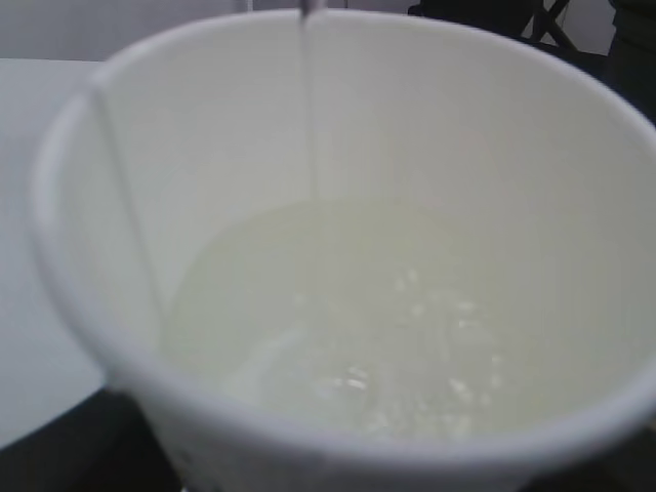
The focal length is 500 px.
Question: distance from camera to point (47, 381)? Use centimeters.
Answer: 23.4 centimeters

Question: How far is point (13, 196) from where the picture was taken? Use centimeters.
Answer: 35.3 centimeters

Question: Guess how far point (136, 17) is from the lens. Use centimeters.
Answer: 71.7 centimeters

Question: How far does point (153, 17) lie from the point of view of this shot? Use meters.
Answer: 0.725 meters

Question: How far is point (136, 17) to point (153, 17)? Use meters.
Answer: 0.022 meters

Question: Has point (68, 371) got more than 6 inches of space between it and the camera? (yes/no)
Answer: yes

